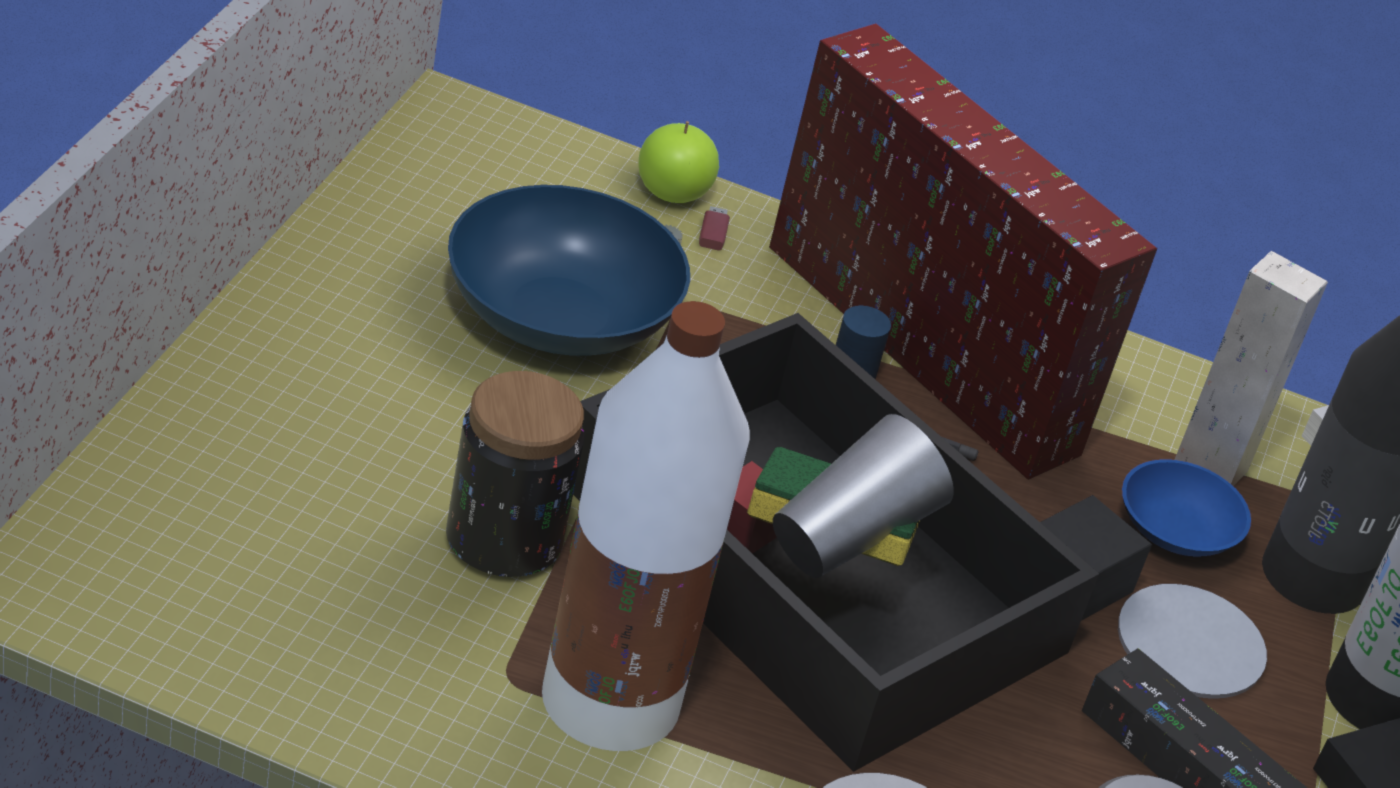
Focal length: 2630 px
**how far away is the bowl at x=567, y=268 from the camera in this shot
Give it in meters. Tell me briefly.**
About 1.97 meters.

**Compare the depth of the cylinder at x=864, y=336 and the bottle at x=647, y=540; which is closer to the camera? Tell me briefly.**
The bottle is in front.

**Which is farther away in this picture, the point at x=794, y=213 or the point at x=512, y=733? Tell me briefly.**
The point at x=794, y=213 is the farther one.

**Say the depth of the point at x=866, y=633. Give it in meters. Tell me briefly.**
Roughly 1.73 meters from the viewpoint.

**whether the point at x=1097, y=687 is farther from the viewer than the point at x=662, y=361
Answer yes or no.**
yes

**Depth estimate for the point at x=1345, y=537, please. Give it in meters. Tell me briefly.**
Looks like 1.79 meters.

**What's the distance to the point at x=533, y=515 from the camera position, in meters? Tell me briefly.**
It's roughly 1.68 meters from the lens.

